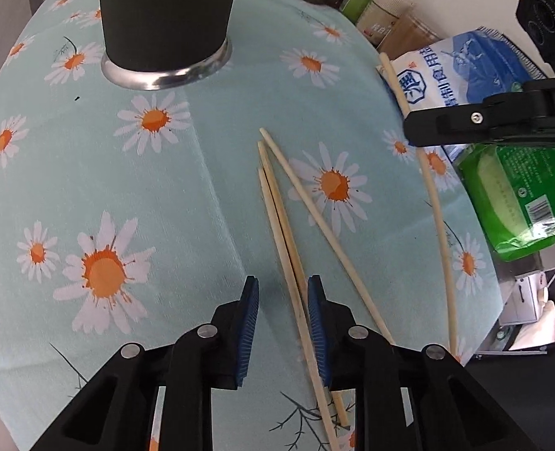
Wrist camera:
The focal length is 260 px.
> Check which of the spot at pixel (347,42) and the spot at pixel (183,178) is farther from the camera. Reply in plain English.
For the spot at pixel (347,42) versus the spot at pixel (183,178), the deeper object is the spot at pixel (347,42).
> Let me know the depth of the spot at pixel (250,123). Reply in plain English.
Seen from the camera, the spot at pixel (250,123) lies at a depth of 6.6 in.
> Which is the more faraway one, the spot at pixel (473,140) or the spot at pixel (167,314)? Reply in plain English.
In this photo, of the spot at pixel (473,140) and the spot at pixel (167,314), the more distant one is the spot at pixel (167,314).
